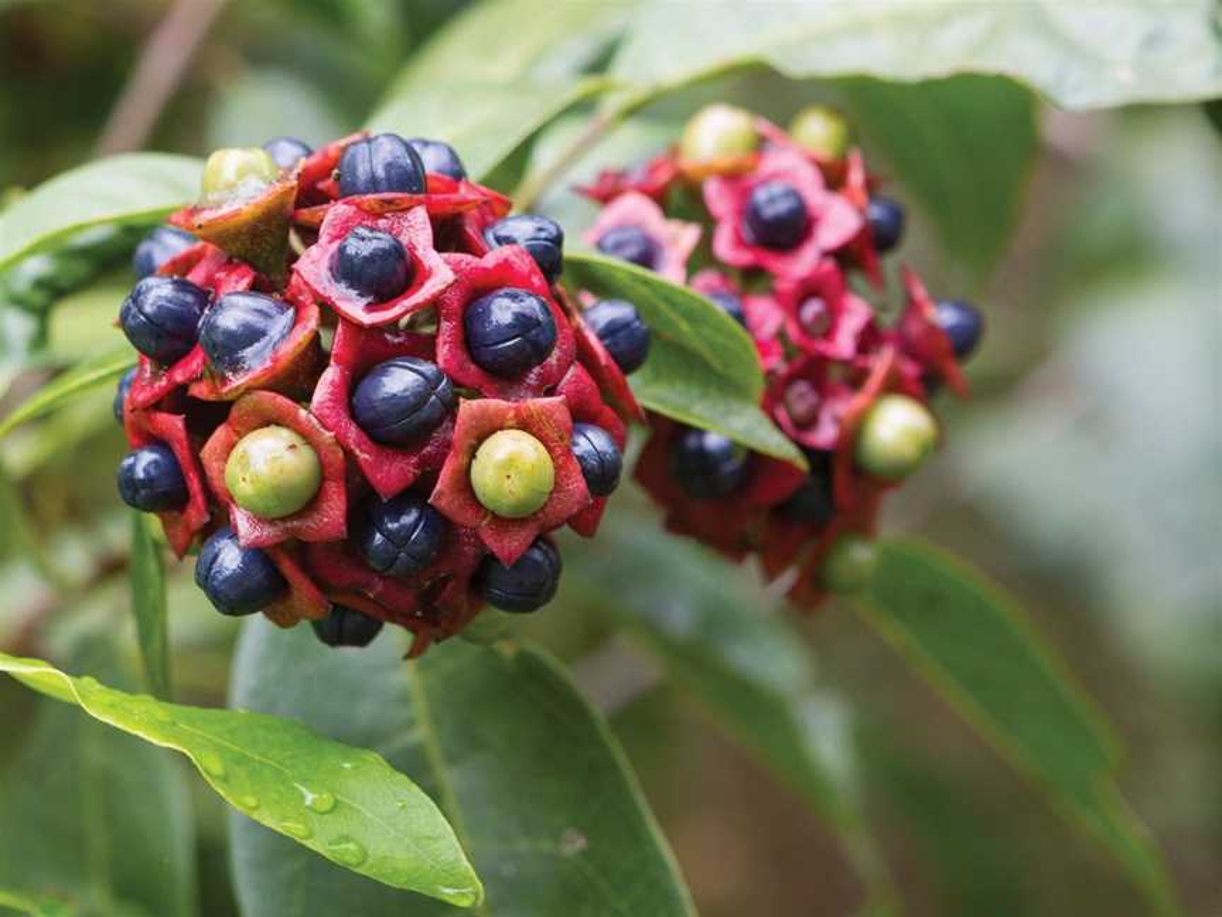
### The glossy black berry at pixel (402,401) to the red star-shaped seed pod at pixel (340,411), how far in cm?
0.6 centimetres.

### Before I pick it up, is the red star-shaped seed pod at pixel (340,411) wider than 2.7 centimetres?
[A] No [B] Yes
A

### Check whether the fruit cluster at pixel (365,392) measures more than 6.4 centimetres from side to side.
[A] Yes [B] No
B

